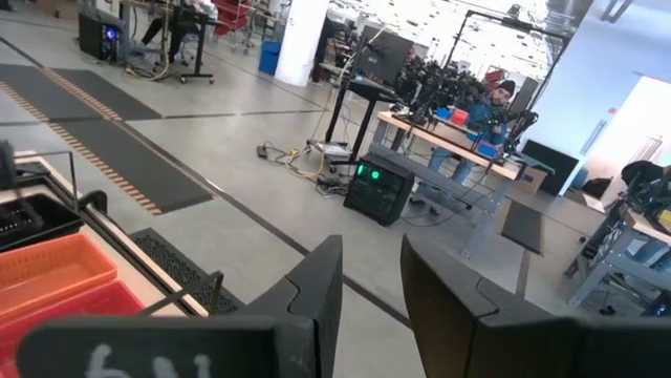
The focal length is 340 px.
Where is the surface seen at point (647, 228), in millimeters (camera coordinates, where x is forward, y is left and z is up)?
(2332, -2134, -252)

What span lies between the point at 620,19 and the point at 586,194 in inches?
94.44

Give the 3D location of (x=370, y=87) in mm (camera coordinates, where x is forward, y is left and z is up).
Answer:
(3157, -291, 966)

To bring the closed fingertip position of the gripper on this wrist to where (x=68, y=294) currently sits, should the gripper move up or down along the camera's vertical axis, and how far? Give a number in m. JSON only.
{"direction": "down", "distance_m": 0.129}

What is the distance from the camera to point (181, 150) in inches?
126.50

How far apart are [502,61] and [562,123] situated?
2.03 metres

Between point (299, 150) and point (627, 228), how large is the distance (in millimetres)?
3107

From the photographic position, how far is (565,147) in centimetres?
490.7

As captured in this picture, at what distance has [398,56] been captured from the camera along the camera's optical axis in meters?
2.92

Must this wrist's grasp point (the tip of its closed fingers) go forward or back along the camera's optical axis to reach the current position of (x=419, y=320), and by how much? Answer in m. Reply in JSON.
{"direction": "back", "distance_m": 0.022}

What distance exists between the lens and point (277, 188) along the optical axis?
10.228 feet

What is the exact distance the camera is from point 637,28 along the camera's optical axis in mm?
4315

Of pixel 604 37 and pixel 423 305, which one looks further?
pixel 604 37

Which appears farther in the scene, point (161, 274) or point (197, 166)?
point (197, 166)

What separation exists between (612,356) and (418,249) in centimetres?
5.6

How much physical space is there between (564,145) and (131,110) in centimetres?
567.1

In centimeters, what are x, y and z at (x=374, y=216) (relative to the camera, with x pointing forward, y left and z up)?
(317.3, -33.1, -23.1)

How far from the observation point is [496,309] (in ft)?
0.20

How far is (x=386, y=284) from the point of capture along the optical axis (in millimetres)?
2348

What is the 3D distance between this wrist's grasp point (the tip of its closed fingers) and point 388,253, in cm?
266.5

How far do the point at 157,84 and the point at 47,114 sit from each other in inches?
73.18

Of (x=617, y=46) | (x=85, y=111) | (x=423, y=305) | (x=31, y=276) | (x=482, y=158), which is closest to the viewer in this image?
(x=423, y=305)

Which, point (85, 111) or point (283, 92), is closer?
point (85, 111)

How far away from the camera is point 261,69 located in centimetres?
639.7

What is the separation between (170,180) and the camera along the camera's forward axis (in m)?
2.69

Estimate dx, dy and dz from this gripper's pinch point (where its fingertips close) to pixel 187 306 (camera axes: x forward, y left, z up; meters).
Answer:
(0.488, 0.279, -0.183)

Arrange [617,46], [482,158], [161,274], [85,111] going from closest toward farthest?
[161,274] → [482,158] → [85,111] → [617,46]
